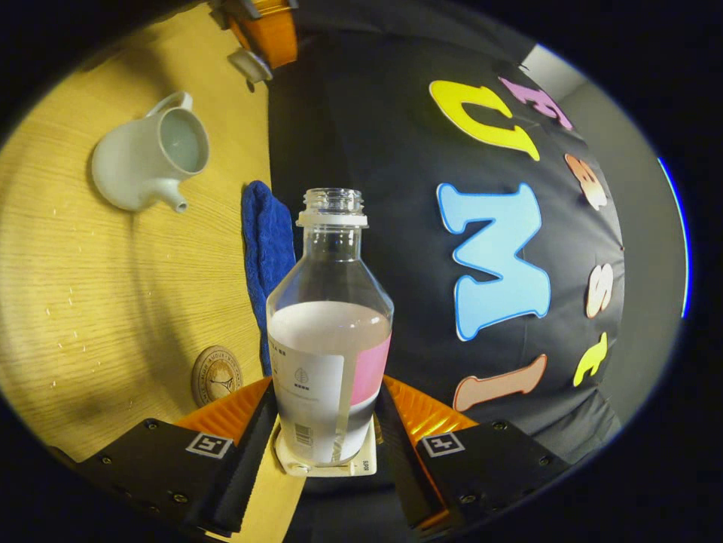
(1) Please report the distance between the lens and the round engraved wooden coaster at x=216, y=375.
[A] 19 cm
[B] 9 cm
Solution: [A] 19 cm
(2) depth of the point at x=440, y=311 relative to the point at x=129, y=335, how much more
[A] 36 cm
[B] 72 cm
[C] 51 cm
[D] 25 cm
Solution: [A] 36 cm
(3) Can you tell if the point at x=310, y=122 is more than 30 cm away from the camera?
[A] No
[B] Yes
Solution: [B] Yes
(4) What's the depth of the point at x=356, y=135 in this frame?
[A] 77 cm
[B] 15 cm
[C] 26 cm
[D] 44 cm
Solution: [D] 44 cm
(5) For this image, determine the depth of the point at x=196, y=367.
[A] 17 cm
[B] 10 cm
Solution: [A] 17 cm
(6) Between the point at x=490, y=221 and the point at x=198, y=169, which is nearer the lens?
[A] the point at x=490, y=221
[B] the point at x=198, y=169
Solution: [B] the point at x=198, y=169
